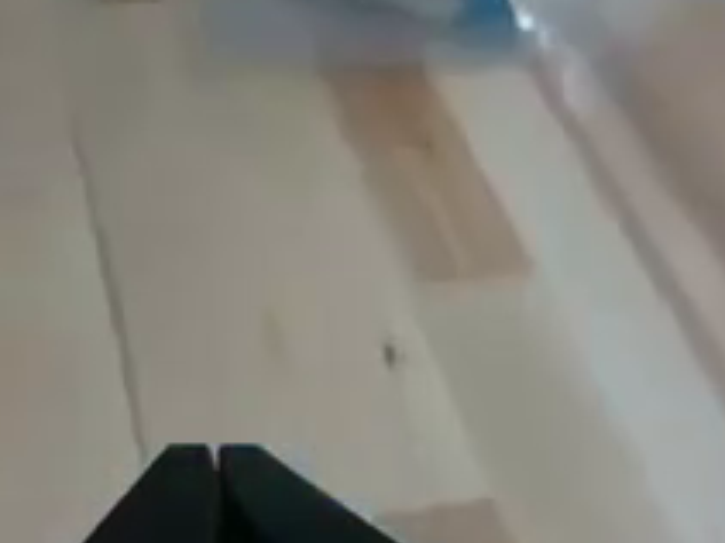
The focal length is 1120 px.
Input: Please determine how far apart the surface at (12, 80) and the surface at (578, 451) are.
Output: 8.8 in
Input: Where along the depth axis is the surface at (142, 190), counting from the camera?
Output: 14.1 in
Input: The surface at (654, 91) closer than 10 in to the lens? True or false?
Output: false
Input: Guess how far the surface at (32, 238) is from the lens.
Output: 13.2 in
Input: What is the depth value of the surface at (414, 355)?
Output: 13.3 in
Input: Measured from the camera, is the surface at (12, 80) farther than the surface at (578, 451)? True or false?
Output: true
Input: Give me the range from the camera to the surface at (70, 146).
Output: 14.4 in
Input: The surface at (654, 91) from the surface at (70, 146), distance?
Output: 8.5 in
